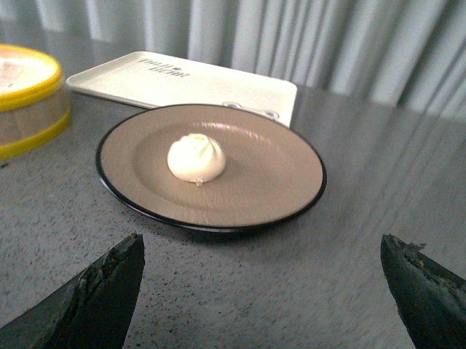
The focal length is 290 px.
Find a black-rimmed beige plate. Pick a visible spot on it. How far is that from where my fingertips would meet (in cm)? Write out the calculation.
Where the fingertips would meet: at (256, 243), depth ≈ 10.0 cm
Black-rimmed beige plate: at (272, 179), depth ≈ 30.2 cm
Ahead = object depth - fingertip depth = 30.2 - 10.0 = 20.2 cm
Right of the fingertips ≈ 3.3 cm
Down from the fingertips ≈ -2.1 cm
Distance = √(ahead² + right² + down²) = √(20.2² + 3.3² + (-2.1)²) = 20.6 cm
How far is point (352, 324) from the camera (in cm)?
21.2
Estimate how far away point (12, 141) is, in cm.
30.9
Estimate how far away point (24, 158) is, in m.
0.32
